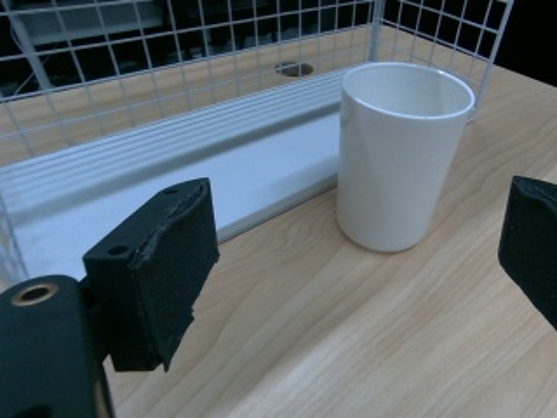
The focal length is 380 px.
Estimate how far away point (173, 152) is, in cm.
29.5
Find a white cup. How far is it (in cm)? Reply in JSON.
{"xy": [406, 101], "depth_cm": 24.6}
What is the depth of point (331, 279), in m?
0.233
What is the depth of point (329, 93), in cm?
39.2
